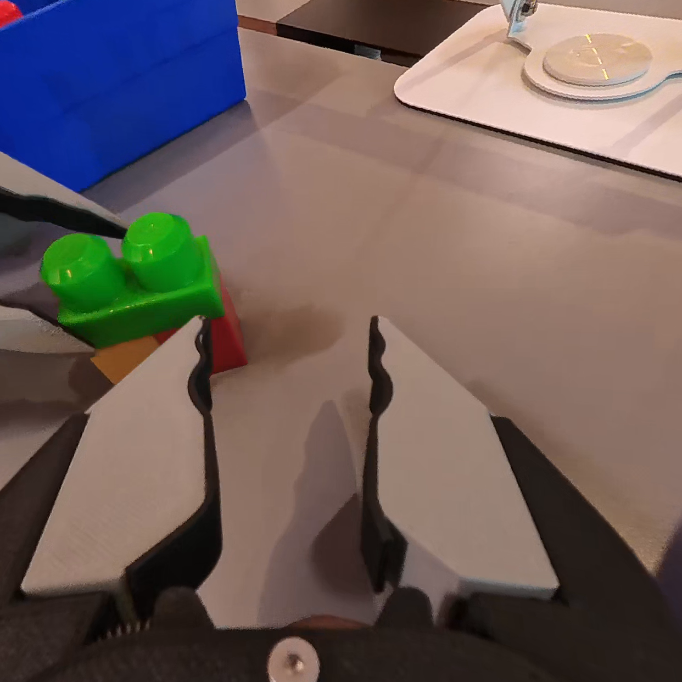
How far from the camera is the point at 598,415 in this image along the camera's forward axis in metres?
0.189

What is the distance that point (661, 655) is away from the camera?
5.8cm

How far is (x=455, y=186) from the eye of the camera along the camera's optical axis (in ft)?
0.911

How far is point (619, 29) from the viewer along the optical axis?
1.163ft

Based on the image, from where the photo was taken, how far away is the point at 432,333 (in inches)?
8.56

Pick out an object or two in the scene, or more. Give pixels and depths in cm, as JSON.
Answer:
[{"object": "red block", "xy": [227, 336], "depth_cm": 19.3}, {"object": "green block", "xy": [135, 285], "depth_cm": 16.7}, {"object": "blue bin", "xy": [84, 85], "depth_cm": 26.8}]

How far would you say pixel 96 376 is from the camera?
21.4 centimetres

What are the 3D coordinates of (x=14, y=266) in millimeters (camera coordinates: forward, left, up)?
(267, 216, 48)

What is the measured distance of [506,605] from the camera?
61mm

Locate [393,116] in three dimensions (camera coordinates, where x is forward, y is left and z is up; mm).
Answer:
(328, -33, 158)

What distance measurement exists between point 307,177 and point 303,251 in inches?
2.74

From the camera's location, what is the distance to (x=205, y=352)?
117 millimetres
